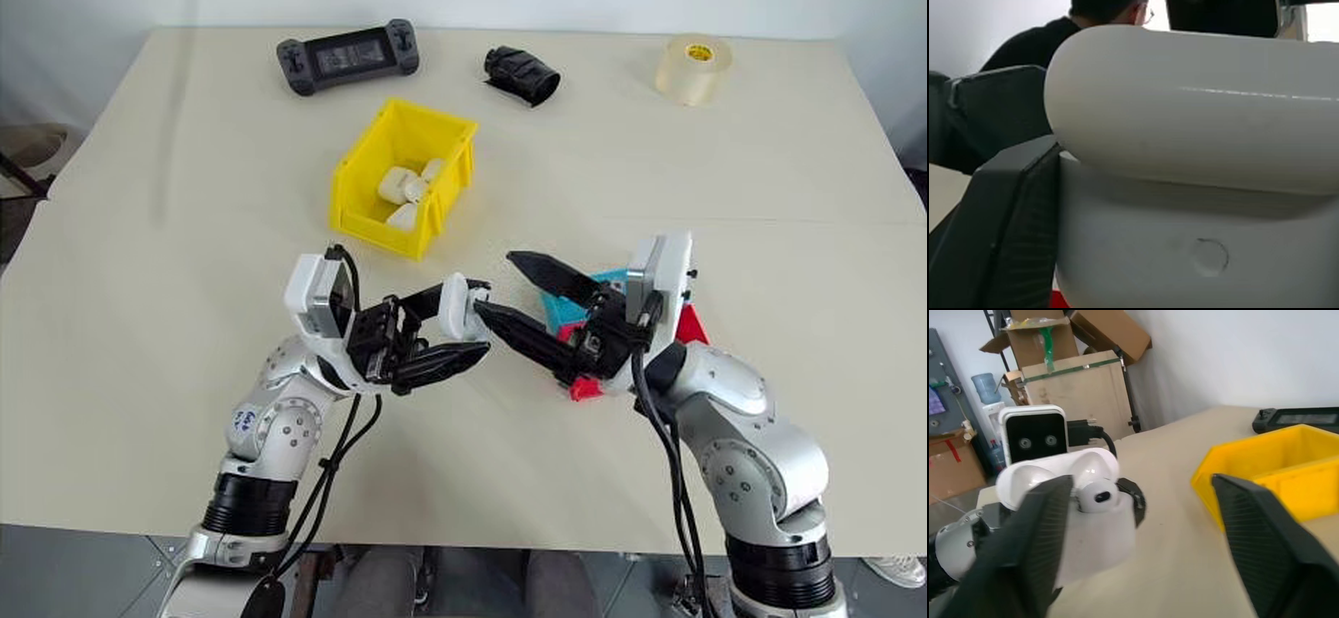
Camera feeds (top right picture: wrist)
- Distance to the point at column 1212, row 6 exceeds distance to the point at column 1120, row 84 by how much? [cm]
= 11.6
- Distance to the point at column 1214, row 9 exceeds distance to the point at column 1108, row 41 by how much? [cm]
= 11.2
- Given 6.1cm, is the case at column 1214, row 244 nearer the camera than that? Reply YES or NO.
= NO
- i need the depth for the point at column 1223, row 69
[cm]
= 7.8
